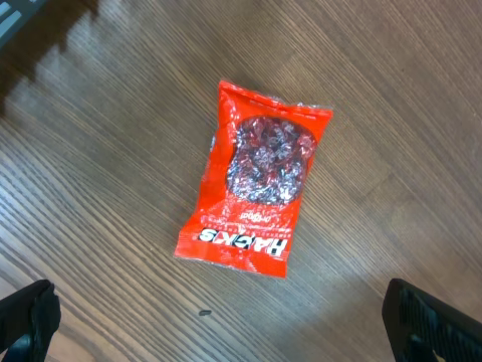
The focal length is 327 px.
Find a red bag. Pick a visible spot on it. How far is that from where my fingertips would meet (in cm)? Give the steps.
Where the fingertips would meet: at (218, 297), depth ≈ 9.5 cm
Red bag: at (253, 181), depth ≈ 28.1 cm
Forward = object depth − fingertip depth = 28.1 − 9.5 = 18.6 cm
Right of the fingertips ≈ 2.8 cm
Down from the fingertips ≈ -3.4 cm
Total distance = √(forward² + right² + down²) = √(18.6² + 2.8² + (-3.4)²) = 19.1 cm
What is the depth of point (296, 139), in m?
0.29
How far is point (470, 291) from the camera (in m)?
0.39
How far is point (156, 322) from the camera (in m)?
0.33
